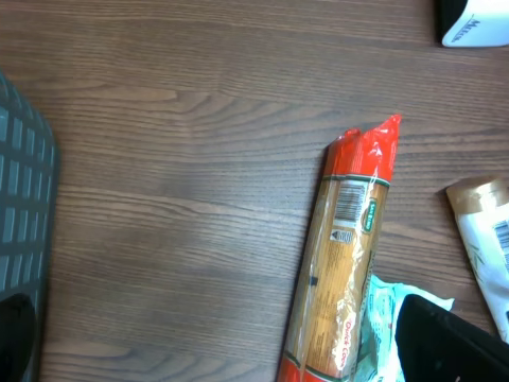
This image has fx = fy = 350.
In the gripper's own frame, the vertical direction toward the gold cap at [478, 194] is down.
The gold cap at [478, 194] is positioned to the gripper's right.
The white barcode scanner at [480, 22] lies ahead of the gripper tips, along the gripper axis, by 325 millimetres.
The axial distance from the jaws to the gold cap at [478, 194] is 221 millimetres.
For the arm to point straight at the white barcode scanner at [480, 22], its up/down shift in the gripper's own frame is 74 millimetres up.
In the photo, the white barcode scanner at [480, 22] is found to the right of the gripper.
